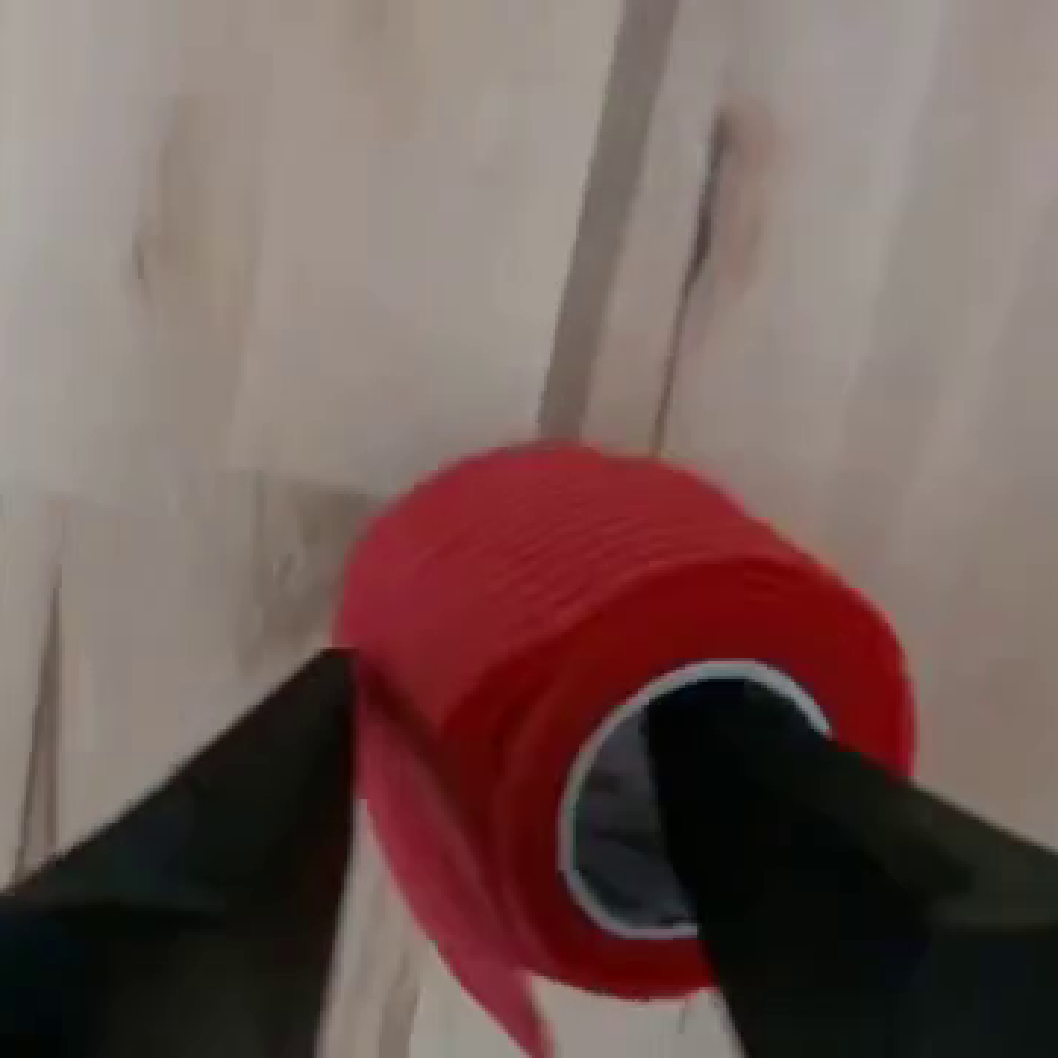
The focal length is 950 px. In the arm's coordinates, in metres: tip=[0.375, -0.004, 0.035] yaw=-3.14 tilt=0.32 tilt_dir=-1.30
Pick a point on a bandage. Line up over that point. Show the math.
Bandage: at (609, 633)
Where the gripper would land: (513, 693)
Error right in the picture ≈ 0.008 m
Error up in the picture ≈ 0.010 m
Picture right, in the arm's axes = (cos(yaw), sin(yaw)) = (cos(-3.14), sin(-3.14)) = (-1.000, -0.002)
Picture up, in the arm's axes = (-sin(yaw), cos(yaw)) = (0.002, -1.000)
Move = error right × picture right + error up × picture up = 0.008 × (-1.000, -0.002) + 0.010 × (0.002, -1.000) = (-0.008, -0.010) m
Goal = tip + move = (0.375, -0.004) + (-0.008, -0.010) = (0.367, -0.014) m
Length of the move = √((-0.008)² + (-0.010)²) = 0.013 m
Lined up before moving (within 0.02 m)? 0.013 < 0.02, so yes
